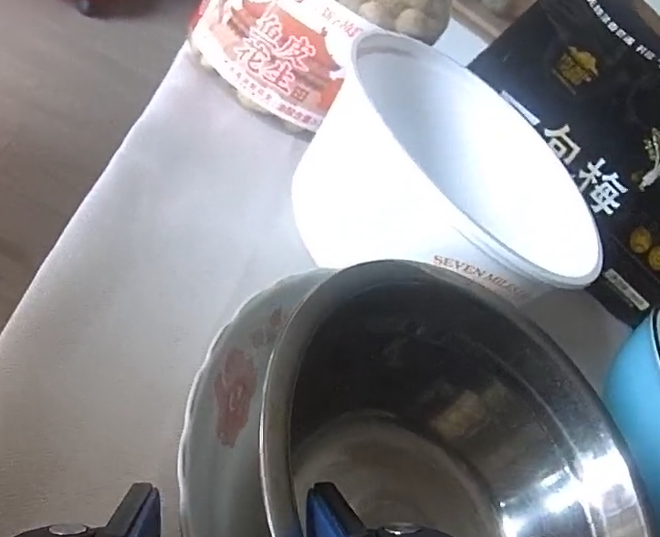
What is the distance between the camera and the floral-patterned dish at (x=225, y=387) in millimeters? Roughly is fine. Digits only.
161
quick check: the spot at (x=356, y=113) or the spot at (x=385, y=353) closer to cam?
spot at (x=385, y=353)
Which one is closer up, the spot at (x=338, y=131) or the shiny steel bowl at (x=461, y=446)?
shiny steel bowl at (x=461, y=446)
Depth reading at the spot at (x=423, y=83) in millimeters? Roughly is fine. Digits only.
344
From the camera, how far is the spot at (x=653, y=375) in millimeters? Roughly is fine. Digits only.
300
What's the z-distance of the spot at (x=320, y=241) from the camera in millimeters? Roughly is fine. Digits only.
295
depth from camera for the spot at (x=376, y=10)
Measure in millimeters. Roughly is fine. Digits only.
323
